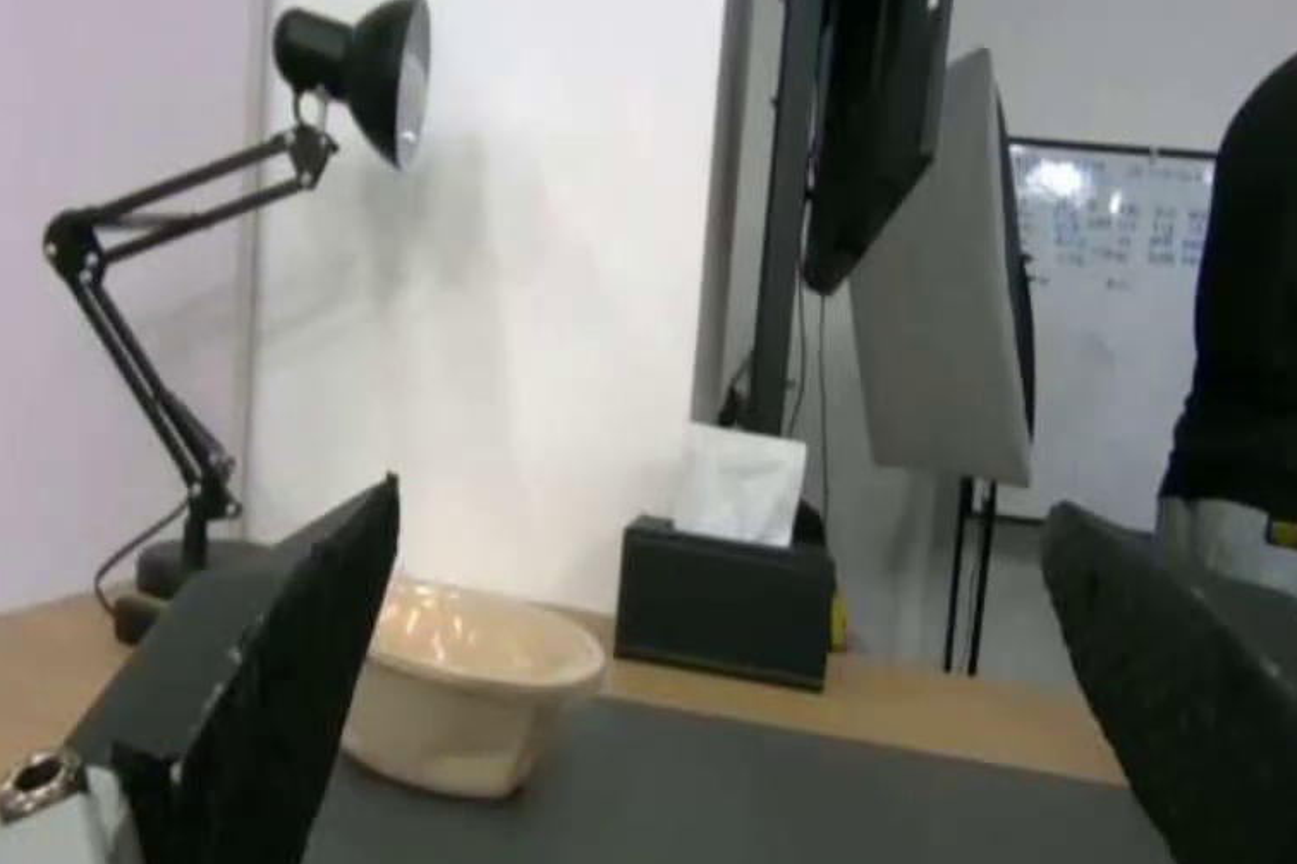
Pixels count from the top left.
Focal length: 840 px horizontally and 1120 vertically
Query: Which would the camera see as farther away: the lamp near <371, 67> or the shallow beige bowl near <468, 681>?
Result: The lamp
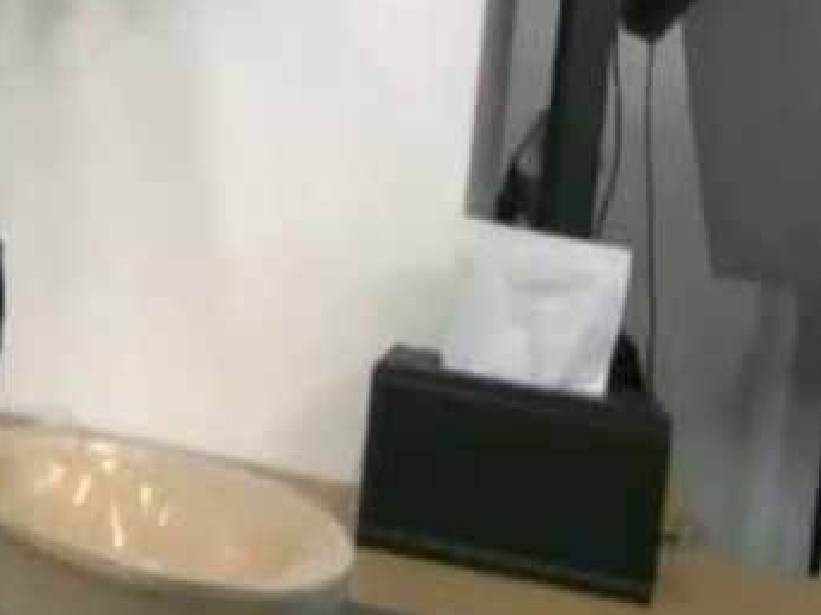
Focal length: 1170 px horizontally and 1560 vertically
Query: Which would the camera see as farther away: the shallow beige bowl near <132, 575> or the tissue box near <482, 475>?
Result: The tissue box
